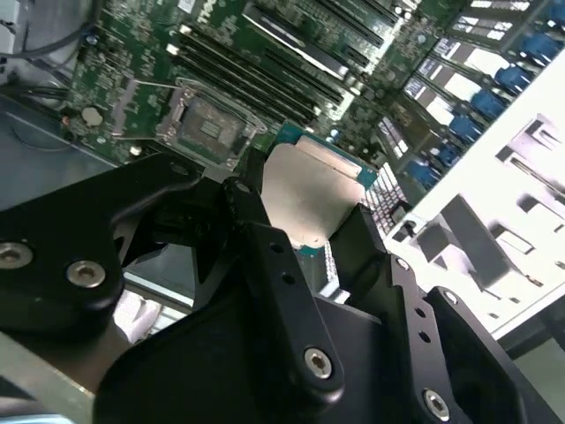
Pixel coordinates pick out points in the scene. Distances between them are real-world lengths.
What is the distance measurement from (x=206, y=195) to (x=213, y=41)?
0.269 m

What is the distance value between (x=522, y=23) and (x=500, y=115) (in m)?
0.066

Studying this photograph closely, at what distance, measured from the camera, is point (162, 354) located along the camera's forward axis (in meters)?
0.059

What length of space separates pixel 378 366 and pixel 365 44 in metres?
0.316

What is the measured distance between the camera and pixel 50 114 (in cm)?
38.4

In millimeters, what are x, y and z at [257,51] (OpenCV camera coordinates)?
(-23, -151, 331)

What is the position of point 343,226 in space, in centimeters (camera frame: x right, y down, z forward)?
(2.7, 0.7, 14.9)

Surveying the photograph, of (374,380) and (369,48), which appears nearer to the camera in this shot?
(374,380)

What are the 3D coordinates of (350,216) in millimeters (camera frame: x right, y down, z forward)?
(29, 3, 148)

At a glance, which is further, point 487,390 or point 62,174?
point 62,174

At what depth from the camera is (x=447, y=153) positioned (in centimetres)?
25.4

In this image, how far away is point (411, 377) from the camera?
0.070 metres

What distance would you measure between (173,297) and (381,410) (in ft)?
0.851

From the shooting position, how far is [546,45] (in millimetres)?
210

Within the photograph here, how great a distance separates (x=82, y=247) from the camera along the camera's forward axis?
0.210 feet

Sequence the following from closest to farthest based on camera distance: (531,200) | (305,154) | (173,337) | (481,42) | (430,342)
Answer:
(173,337) → (430,342) → (305,154) → (481,42) → (531,200)

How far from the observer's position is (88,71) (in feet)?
1.135

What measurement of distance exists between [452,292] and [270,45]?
11.35 inches

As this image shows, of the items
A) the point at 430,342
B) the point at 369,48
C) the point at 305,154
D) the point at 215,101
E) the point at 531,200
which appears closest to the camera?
the point at 430,342

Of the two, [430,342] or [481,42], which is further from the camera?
[481,42]

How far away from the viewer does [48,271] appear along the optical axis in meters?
0.057

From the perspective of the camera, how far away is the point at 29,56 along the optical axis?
0.278 m

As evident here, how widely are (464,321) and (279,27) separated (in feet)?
0.774
